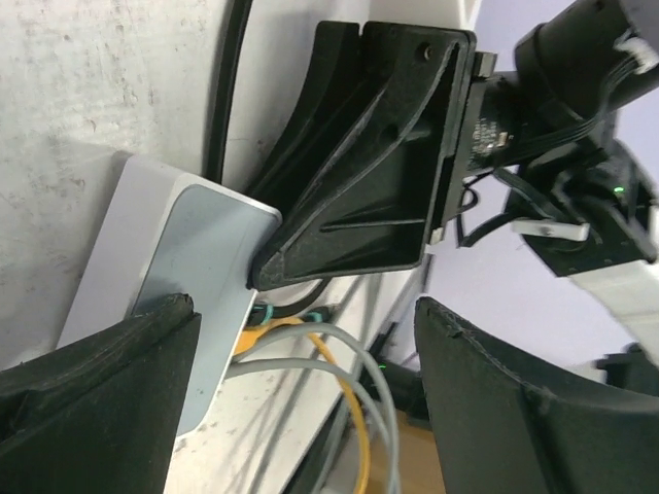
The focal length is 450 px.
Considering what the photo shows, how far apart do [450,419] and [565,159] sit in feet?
0.667

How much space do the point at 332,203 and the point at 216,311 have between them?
0.063 metres

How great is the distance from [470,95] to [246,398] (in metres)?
0.226

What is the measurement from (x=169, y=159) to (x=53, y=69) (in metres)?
0.053

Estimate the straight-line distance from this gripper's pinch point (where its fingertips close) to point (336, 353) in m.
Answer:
0.316

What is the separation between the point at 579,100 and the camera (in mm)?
218

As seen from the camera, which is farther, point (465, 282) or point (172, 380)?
point (465, 282)

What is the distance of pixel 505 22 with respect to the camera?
63.6 cm

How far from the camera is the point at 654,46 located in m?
0.192

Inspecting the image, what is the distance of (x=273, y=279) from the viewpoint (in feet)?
0.606

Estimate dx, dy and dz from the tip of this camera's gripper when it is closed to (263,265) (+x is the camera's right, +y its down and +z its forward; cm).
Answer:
(-1.8, -1.2, 2.9)

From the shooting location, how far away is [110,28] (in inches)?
4.96

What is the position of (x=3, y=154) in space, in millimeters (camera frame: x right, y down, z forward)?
(-82, -23, 109)

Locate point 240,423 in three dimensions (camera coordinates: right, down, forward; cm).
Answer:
(-6.0, 11.9, 29.6)

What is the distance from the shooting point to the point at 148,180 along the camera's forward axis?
13.5 centimetres

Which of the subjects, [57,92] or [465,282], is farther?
[465,282]

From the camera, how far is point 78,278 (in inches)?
5.58

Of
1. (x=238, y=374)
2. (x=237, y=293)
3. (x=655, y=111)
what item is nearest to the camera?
(x=237, y=293)

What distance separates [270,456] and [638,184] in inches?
13.29

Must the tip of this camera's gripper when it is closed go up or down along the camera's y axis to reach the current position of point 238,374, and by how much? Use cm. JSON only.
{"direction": "down", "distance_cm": 5.5}

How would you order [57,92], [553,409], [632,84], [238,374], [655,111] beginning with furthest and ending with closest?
[655,111], [238,374], [632,84], [57,92], [553,409]

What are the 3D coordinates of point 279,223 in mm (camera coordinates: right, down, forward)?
(-21, -10, 189)

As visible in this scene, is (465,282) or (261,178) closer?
(261,178)

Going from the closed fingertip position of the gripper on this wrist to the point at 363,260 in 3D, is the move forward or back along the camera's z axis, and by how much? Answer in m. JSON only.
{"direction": "forward", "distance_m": 0.056}

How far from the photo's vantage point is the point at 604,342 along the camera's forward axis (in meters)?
0.800

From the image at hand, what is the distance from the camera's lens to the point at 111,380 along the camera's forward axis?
0.289 feet

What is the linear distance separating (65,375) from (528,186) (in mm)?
251
